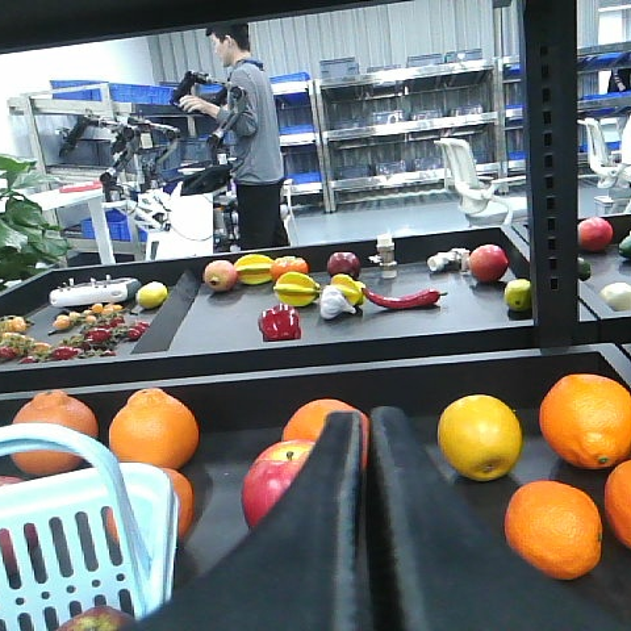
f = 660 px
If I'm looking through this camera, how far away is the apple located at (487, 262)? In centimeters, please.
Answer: That's 129.5 cm.
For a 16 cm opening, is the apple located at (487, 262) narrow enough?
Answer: Yes
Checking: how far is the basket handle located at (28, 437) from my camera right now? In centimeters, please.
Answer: It's about 33.7 cm away.
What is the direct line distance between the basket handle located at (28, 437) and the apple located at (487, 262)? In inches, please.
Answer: Straight line: 41.5 in.
